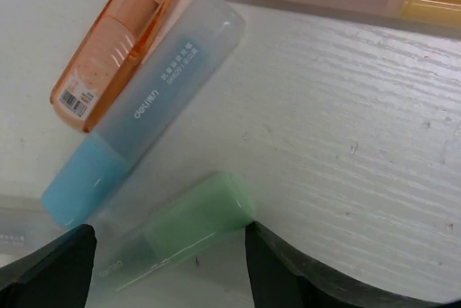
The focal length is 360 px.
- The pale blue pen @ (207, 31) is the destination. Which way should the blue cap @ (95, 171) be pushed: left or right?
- Right.
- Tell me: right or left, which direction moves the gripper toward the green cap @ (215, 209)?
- Right.
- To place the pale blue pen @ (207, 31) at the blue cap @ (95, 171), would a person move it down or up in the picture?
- Down.
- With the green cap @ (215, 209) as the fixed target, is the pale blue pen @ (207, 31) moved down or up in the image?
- Down.
